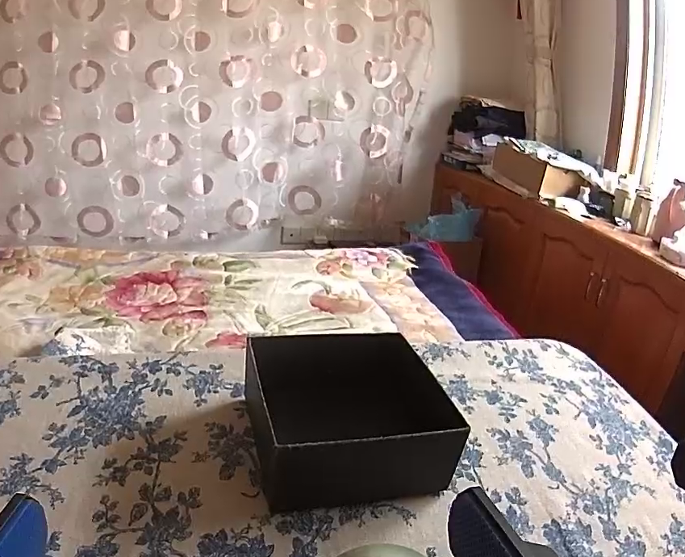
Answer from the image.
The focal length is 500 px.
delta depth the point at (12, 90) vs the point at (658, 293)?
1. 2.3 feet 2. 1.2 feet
2. 1.2 feet
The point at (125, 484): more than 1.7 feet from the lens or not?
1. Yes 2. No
2. No
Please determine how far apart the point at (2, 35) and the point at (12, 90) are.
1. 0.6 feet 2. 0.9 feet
2. 0.9 feet
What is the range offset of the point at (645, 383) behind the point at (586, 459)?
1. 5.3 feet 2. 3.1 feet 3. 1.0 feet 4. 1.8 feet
2. 3.1 feet
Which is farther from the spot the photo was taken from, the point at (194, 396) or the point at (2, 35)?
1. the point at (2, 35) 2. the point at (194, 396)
1. the point at (2, 35)
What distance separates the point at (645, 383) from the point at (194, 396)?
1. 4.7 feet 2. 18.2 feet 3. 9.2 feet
1. 4.7 feet
